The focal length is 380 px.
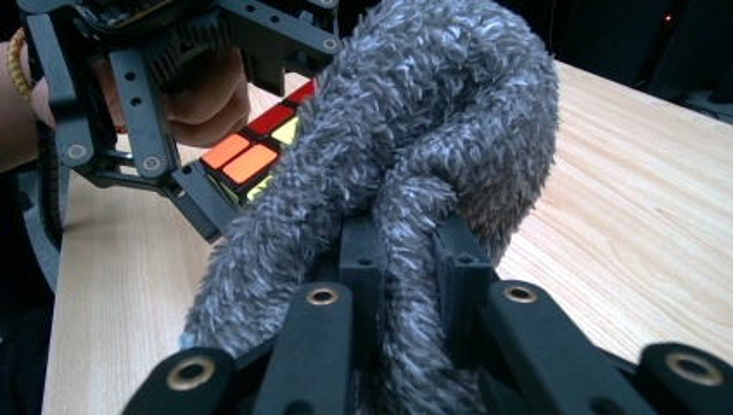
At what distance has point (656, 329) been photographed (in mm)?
218

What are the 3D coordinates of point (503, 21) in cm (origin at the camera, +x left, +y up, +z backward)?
(-3.3, 4.5, -9.0)

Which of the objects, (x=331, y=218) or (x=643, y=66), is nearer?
(x=331, y=218)

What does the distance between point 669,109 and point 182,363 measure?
515mm

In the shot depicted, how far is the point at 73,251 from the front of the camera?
0.279m

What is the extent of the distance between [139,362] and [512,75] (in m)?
0.240

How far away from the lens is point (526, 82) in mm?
87

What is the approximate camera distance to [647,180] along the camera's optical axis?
0.319 meters

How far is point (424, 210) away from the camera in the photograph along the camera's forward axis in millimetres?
86

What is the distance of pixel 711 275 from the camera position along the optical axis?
0.244 meters

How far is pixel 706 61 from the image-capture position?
1380 millimetres

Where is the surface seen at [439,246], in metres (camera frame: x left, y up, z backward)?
(-0.016, -0.008, -0.081)

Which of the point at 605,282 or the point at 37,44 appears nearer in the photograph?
the point at 37,44

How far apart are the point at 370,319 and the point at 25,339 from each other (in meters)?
0.374

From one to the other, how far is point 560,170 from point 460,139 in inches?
11.54

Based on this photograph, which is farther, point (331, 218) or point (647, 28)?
point (647, 28)

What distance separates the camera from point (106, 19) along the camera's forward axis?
128 millimetres

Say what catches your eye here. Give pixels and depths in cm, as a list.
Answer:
- cube (251, 156): 12.5 cm
- grey fuzzy cloth (433, 147): 8.6 cm
